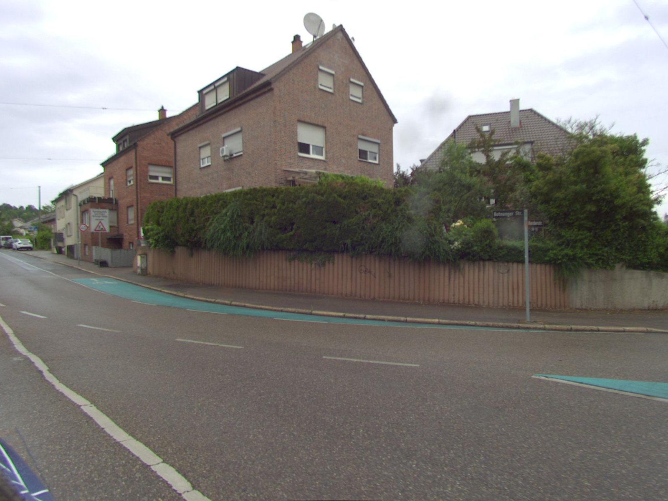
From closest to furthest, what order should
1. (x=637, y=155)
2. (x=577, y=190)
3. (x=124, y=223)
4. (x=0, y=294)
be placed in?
1. (x=577, y=190)
2. (x=0, y=294)
3. (x=637, y=155)
4. (x=124, y=223)

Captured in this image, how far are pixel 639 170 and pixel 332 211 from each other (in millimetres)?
10932

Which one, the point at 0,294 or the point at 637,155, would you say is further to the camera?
the point at 637,155

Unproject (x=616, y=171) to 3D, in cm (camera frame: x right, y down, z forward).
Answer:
(983, -268, 1446)

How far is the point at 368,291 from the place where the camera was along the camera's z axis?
1513 cm

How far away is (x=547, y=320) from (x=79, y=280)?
2154 cm

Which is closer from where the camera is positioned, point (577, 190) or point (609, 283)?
point (577, 190)

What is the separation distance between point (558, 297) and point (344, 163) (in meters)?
11.8

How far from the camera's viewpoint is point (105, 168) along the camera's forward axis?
1453 inches

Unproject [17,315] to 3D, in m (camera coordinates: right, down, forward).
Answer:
(-7.72, 1.54, 10.21)

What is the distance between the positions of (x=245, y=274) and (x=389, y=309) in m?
6.80

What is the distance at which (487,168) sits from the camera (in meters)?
24.1

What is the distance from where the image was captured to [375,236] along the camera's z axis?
14665 millimetres

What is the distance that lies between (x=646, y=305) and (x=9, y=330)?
1955cm

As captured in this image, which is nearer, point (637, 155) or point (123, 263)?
point (637, 155)

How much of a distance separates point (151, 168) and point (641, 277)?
30191 mm

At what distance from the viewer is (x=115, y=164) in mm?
34659

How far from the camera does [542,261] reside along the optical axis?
1471 centimetres

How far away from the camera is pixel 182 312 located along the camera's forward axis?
1172 cm

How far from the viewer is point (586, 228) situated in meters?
14.5

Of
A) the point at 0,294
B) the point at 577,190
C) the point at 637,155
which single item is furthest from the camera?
the point at 637,155

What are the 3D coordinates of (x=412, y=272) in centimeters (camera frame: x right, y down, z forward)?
(280, 78, 1492)

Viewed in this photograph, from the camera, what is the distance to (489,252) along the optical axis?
14651mm
